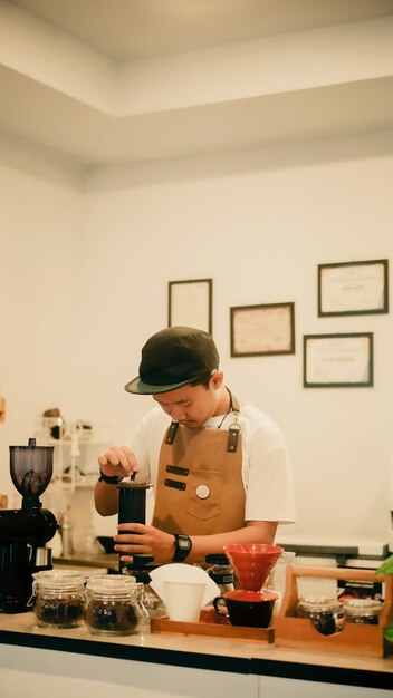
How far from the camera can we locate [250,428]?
10.5 feet

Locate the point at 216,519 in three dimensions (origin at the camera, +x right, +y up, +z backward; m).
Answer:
(0.07, -0.61, -3.13)

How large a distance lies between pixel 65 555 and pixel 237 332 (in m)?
1.60

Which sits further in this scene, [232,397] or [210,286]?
[210,286]

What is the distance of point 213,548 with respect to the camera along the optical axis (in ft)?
9.21

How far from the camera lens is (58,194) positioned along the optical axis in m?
5.37

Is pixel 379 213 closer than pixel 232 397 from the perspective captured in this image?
No

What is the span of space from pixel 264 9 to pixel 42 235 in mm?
1893

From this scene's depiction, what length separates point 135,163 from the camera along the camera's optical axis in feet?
18.0

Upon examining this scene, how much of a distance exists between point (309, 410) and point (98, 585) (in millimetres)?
2791

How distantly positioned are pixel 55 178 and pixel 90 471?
1802mm

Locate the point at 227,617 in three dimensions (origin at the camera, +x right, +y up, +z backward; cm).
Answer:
(8, -69, -223)

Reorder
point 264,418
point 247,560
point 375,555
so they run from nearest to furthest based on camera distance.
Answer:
point 247,560 → point 264,418 → point 375,555

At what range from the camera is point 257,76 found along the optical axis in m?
4.39

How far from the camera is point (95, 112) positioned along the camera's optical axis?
15.3 feet

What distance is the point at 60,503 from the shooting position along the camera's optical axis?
17.1ft

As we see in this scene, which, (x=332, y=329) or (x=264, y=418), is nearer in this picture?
(x=264, y=418)

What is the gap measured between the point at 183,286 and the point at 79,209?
90 centimetres

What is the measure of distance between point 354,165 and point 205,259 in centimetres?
102

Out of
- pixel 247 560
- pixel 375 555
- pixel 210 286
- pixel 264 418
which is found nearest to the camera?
pixel 247 560

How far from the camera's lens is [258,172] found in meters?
5.12

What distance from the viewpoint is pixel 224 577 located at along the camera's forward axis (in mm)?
2473

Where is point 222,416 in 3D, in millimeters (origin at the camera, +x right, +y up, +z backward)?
(98, -251, -3254)
